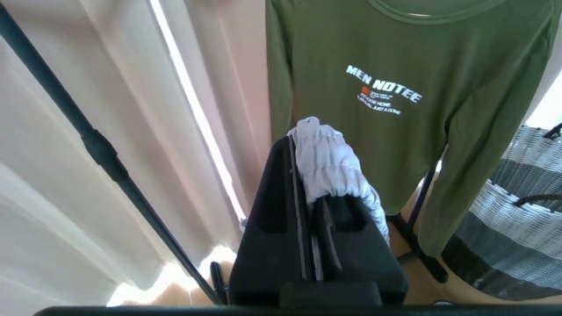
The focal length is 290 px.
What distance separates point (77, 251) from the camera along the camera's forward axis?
81.3 cm

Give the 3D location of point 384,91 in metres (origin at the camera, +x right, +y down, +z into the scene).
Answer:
(0.196, -0.119, 0.521)

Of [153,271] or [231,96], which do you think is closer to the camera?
[231,96]

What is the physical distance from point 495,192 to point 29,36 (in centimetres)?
98.6

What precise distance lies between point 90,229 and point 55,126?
0.297 meters

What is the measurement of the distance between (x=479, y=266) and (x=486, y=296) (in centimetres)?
14.5

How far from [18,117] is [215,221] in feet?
1.934

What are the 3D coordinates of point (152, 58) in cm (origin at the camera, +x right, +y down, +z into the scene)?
(-22.7, -18.1, 52.6)

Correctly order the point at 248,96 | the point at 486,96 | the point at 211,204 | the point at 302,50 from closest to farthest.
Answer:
the point at 486,96 → the point at 302,50 → the point at 248,96 → the point at 211,204

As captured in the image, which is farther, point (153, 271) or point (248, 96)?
point (153, 271)

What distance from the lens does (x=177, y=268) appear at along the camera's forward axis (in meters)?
1.085

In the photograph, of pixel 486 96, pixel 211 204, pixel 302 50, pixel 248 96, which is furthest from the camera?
pixel 211 204

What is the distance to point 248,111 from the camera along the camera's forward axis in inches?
28.31

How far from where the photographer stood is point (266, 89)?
67.6 centimetres

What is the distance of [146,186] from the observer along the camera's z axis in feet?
2.394

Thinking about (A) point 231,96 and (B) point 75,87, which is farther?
(A) point 231,96

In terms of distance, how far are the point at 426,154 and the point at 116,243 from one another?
2.733ft

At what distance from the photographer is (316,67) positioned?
562 mm

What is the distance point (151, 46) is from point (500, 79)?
1.836 feet

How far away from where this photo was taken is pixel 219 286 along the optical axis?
3.491 feet

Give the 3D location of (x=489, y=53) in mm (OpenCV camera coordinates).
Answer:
(297, -143, 397)

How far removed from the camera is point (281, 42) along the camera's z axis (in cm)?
57.5

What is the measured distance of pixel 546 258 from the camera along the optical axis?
0.707m
